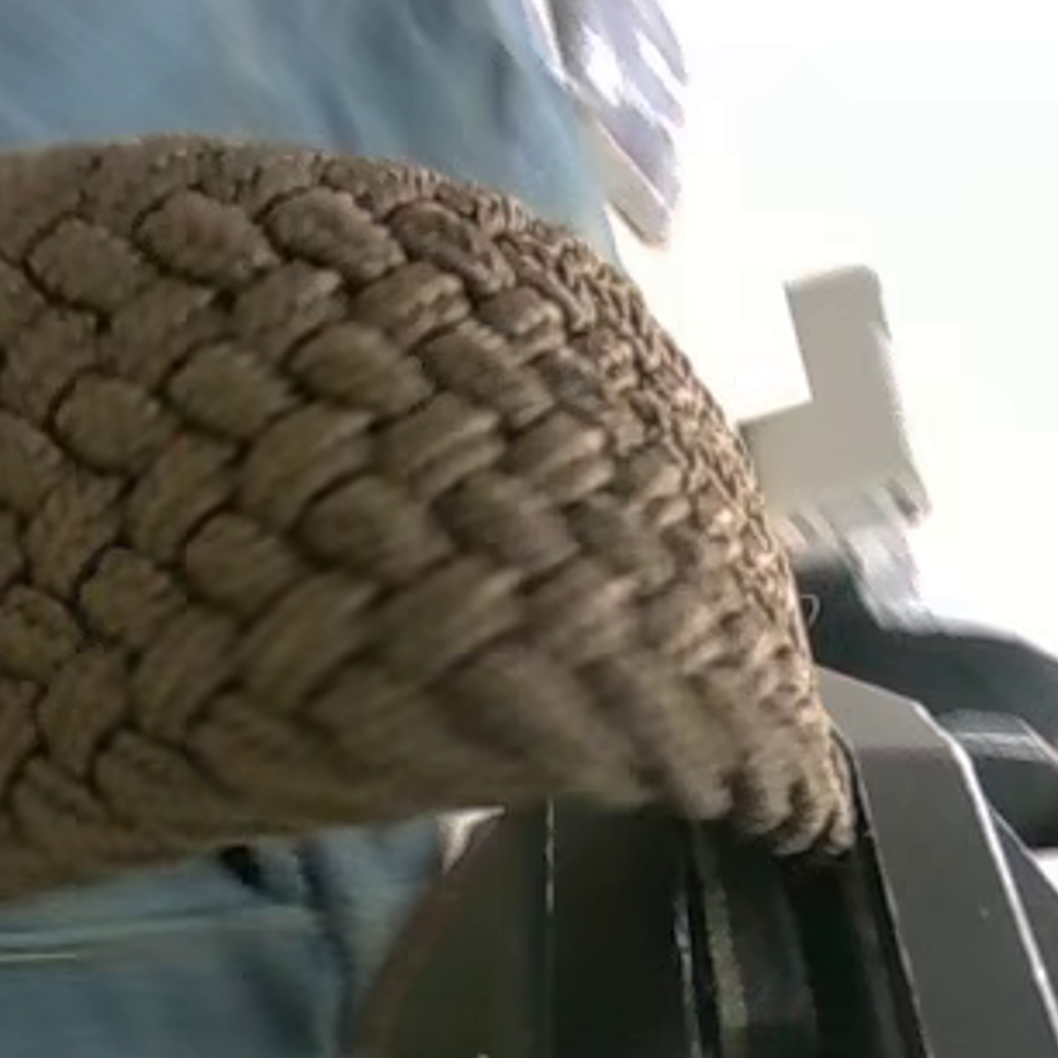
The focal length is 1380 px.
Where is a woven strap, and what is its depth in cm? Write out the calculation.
Position in the image: (63, 516)
Edges: (74, 151), (176, 856)
Span in pixels = √((176 − 74)² + (856 − 151)²) = 712 px
Actual span ≈ 3.3 cm
Depth = focal length × actual span ÷ span in pixels = 1380 × 3.3 ÷ 712 = 6.4 cm
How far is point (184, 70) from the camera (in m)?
0.255
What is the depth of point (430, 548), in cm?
5.8
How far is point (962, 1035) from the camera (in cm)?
6.1
